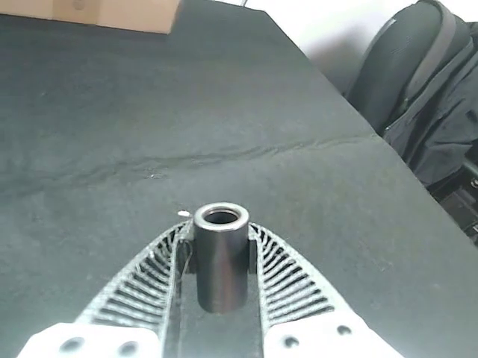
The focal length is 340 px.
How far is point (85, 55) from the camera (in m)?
0.340
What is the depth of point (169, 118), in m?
0.329
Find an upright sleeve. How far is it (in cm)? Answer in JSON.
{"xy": [220, 257], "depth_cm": 11.8}
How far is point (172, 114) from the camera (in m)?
0.336
